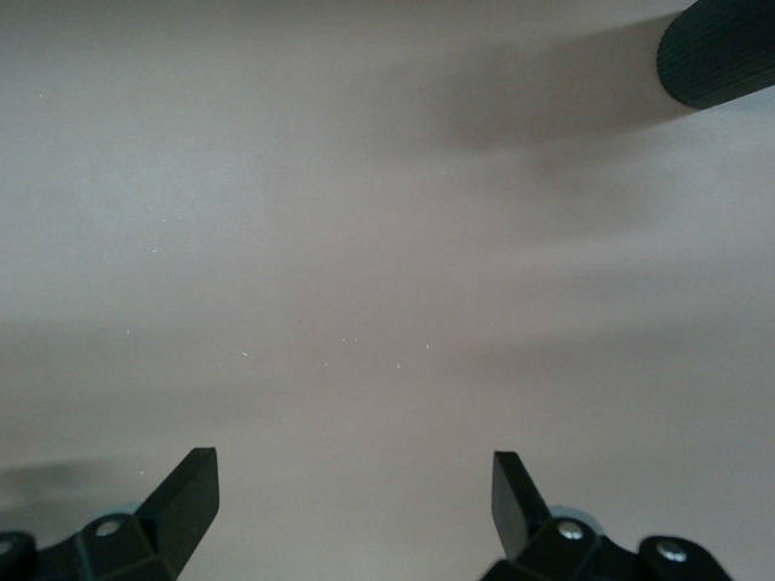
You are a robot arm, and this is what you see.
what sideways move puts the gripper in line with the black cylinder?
27.0 centimeters right
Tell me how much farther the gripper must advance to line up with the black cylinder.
22.7 centimeters
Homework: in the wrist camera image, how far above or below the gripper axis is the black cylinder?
22.7 centimeters up
